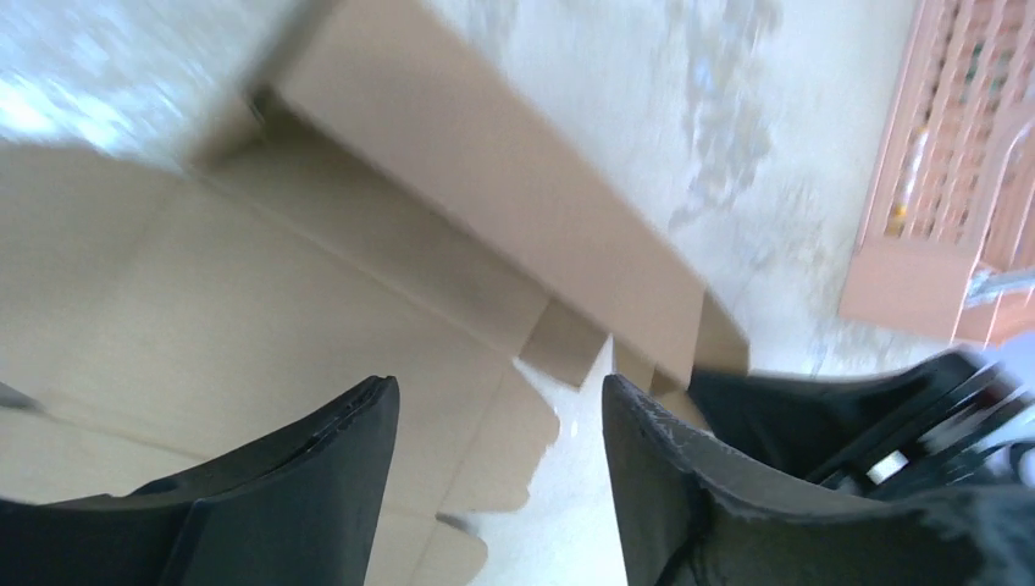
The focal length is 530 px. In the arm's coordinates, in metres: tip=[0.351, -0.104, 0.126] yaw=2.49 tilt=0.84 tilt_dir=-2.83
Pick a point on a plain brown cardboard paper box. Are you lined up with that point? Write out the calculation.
Plain brown cardboard paper box: pixel (217, 292)
Spot straight below the gripper: (374, 316)
Offset right in the picture ~ -0.061 m
Offset up in the picture ~ 0.016 m
Picture right, in the arm's axes = (cos(yaw), sin(yaw)) = (cos(2.49), sin(2.49)) = (-0.795, 0.606)
Picture up, in the arm's axes = (-sin(yaw), cos(yaw)) = (-0.606, -0.795)
Move = offset right * picture right + offset up * picture up = -0.061 * (-0.795, 0.606) + 0.016 * (-0.606, -0.795) = (0.039, -0.050) m
Goal = tip + move = (0.351, -0.104) + (0.039, -0.050) = (0.390, -0.154) m
Distance to move = sqrt(0.039**2 + (-0.050)**2) = 0.063 m
Lined up (within 0.02 m)? 0.063 >= 0.02, so no
